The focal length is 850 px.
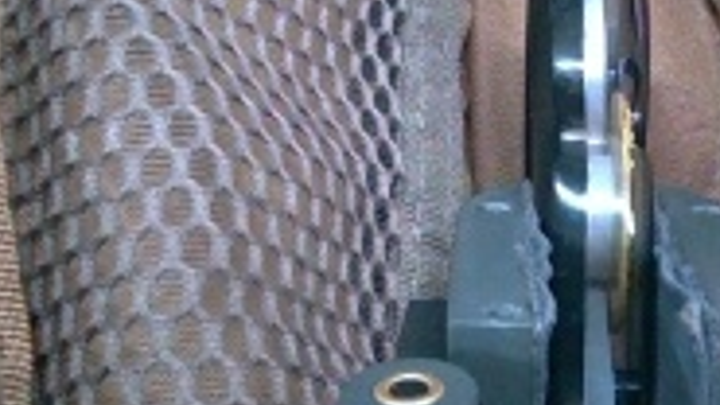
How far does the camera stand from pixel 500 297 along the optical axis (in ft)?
0.249

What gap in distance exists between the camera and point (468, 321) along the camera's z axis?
0.241ft

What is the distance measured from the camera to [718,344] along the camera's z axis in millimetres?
68

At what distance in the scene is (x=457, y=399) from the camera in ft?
0.218
